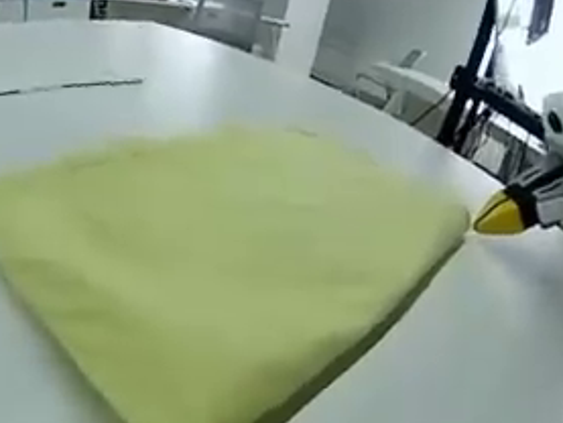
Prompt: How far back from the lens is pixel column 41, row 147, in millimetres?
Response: Maybe 291 millimetres.

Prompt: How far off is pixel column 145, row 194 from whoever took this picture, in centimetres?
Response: It's about 25.6 centimetres away.

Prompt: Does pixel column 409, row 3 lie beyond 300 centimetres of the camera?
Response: Yes.

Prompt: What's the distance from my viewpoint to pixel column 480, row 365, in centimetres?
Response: Pixel column 480, row 365 sits about 23.2 centimetres away.

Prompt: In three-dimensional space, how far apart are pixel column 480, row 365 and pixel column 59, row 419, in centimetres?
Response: Estimated: 23.1 centimetres.

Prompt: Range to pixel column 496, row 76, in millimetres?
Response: I'd say 774 millimetres.

